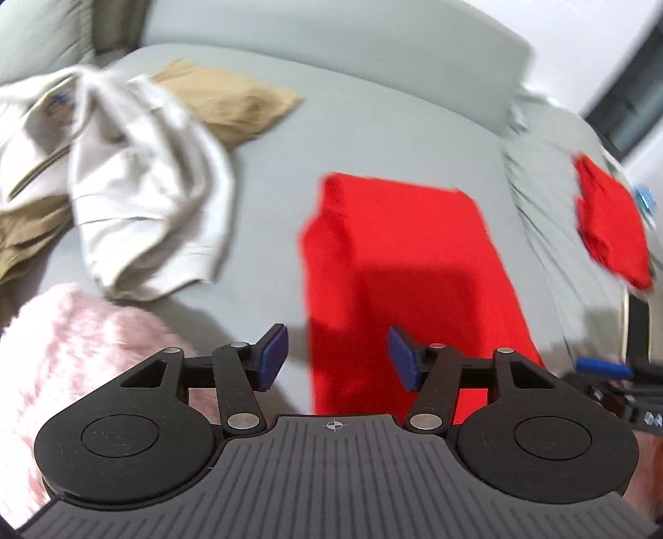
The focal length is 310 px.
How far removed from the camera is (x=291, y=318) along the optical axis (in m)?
0.221

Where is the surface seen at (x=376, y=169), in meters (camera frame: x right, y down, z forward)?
(0.047, -0.111, 0.379)

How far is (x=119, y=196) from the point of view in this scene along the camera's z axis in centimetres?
17.7

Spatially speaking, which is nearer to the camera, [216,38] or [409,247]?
[409,247]

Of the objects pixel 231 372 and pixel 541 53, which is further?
pixel 541 53

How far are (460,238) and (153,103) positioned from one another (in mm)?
319

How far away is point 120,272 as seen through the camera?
0.538 feet

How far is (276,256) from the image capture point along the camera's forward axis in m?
0.252

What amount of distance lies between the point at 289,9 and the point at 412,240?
0.542 metres

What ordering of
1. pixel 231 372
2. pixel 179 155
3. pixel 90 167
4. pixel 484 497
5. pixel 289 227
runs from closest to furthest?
pixel 484 497, pixel 231 372, pixel 90 167, pixel 179 155, pixel 289 227

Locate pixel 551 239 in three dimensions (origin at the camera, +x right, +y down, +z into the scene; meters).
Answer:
(0.343, -0.028, 0.409)

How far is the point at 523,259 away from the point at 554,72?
672 millimetres

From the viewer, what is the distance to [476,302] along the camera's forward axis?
0.789 ft

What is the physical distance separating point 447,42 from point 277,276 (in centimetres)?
58.2

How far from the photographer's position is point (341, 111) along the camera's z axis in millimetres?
435

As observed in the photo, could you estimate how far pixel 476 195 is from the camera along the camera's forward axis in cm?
42.0

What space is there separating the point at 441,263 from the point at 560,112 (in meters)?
0.661

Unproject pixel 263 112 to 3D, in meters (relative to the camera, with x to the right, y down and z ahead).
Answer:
(-0.094, -0.180, 0.344)

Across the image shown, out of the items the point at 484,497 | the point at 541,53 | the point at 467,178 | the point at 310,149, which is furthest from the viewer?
the point at 541,53

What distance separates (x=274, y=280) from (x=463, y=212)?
0.200 meters

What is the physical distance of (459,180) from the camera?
42.5 cm

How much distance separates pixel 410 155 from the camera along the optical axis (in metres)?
0.420
